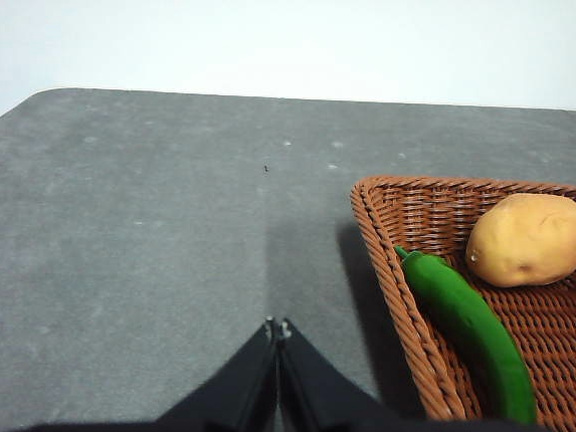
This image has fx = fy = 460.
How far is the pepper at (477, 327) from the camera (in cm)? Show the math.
True size ≈ 3.1 cm
Edge pixels: (451, 343), (497, 316)
Size in pixels = √((497 − 451)² + (343 − 316)²) = 53 px
Depth = focal length × true size ÷ size in pixels = 460 × 3.1 ÷ 53 = 26.9 cm
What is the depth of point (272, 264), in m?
0.357
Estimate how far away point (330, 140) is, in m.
0.589
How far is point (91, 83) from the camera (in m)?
0.702
